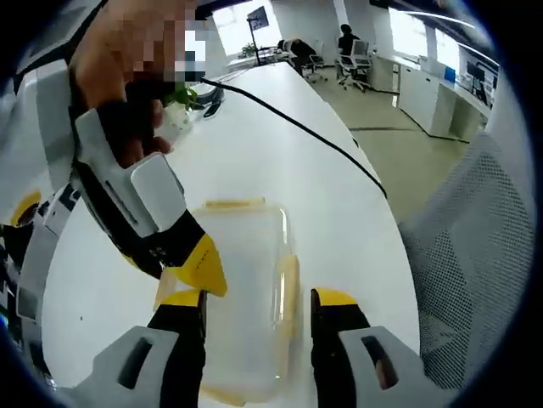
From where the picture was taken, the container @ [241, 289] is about 18.8 cm away.
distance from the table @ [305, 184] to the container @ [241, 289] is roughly 17.1 cm
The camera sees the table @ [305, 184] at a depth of 26.2 cm.
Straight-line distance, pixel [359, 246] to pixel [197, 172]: 32.5 cm.
